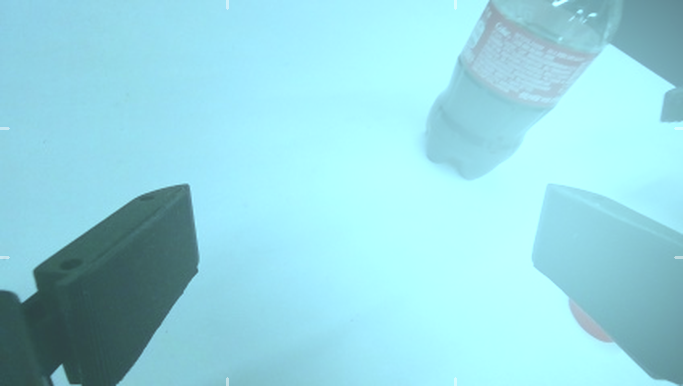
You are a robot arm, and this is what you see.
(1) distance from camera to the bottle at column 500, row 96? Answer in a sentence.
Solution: The distance from the camera to the bottle at column 500, row 96 is 18.7cm.
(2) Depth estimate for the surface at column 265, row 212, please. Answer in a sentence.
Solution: The camera sees the surface at column 265, row 212 at a depth of 17.8cm.
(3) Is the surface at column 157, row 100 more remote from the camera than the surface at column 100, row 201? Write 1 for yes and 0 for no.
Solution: 1
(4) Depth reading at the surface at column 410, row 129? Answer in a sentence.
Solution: The surface at column 410, row 129 lies at roughly 25.0cm from the camera.
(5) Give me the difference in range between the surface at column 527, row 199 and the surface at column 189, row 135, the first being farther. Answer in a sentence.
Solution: The offset in depth of the surface at column 527, row 199 relative to the surface at column 189, row 135 is 3.9cm.
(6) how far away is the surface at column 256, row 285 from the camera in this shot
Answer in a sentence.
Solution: In camera coordinates, the surface at column 256, row 285 has a depth of 15.5cm.
